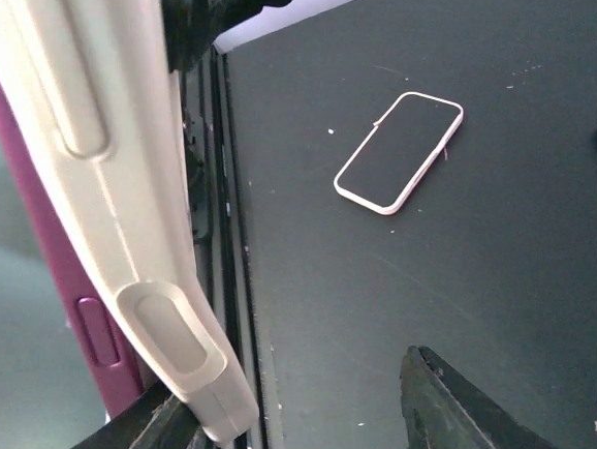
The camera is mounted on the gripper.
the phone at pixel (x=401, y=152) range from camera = 421 mm
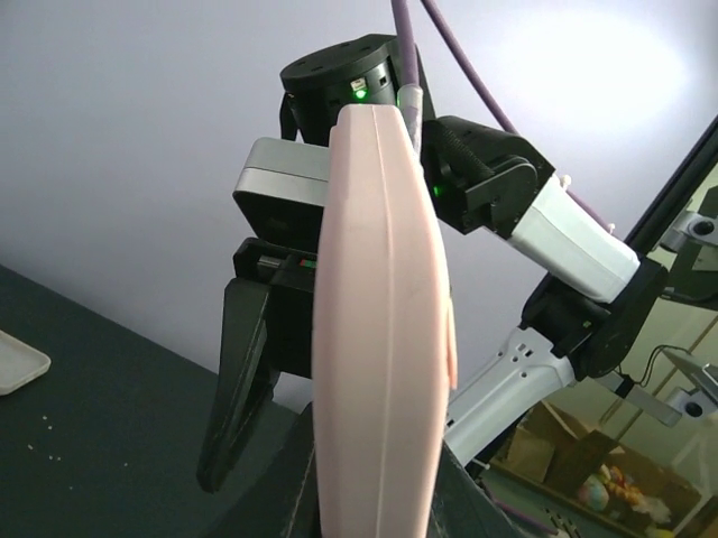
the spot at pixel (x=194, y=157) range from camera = 661 mm
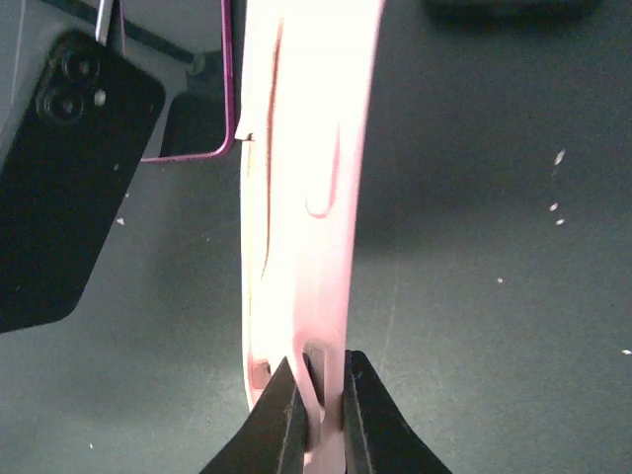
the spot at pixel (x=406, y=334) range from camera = 189 mm
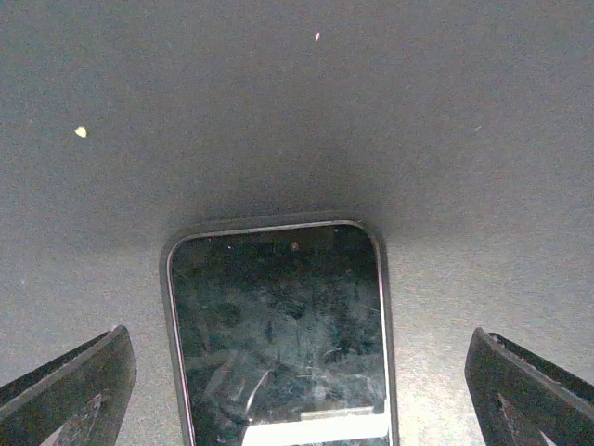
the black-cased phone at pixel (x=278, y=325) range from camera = 130 mm
